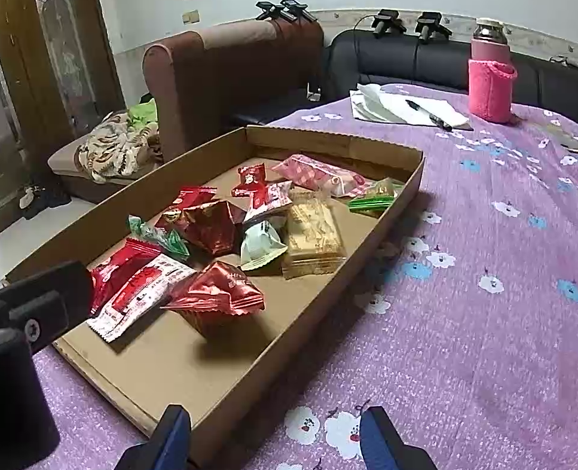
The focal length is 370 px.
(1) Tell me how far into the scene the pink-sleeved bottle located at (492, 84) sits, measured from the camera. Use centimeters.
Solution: 51.2
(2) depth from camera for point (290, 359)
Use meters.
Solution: 0.174
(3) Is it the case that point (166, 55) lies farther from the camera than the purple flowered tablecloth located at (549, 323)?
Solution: yes
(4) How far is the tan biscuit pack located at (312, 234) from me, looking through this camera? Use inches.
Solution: 10.0
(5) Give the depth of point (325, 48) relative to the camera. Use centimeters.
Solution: 185.6
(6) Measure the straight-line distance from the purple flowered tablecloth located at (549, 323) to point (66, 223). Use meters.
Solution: 2.581
